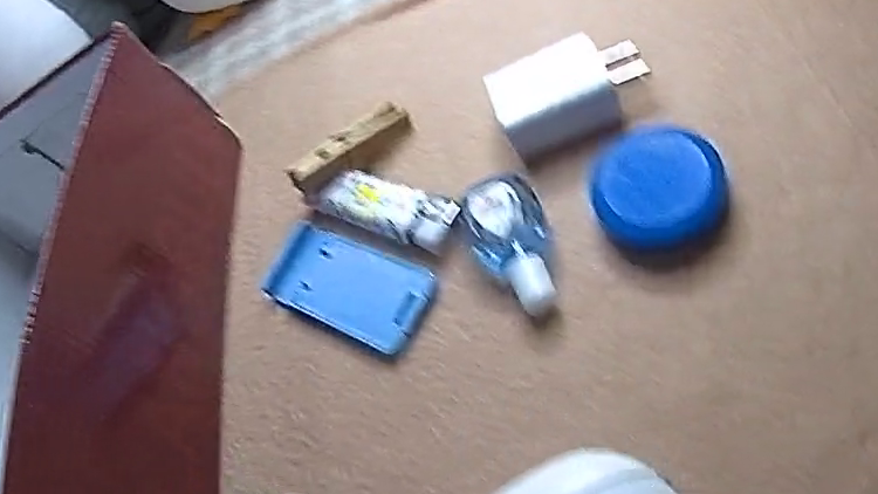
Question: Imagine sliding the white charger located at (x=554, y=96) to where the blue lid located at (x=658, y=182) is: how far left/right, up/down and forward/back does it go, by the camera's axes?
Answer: Right by 3.5cm, down by 3.8cm, back by 2.2cm

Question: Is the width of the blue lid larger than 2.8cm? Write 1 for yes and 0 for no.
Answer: 1

